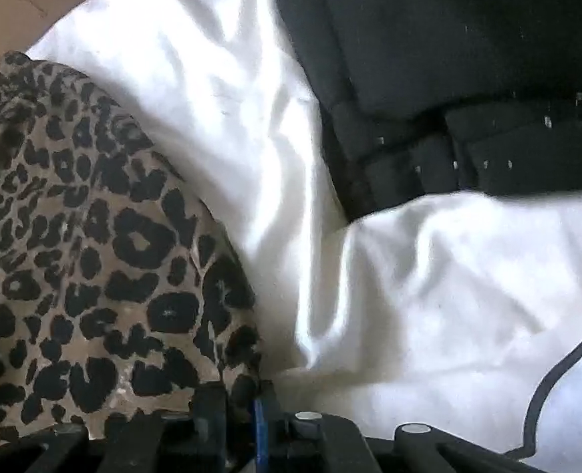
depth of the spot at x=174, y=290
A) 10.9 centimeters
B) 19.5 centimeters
B)

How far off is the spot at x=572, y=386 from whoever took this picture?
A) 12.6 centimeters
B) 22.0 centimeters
A)

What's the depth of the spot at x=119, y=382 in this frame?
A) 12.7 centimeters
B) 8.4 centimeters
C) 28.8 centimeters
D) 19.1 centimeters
D)

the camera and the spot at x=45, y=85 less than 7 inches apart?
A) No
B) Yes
A)

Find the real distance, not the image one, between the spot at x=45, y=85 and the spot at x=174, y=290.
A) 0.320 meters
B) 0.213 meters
B)

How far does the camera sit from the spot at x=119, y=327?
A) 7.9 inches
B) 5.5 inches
A)

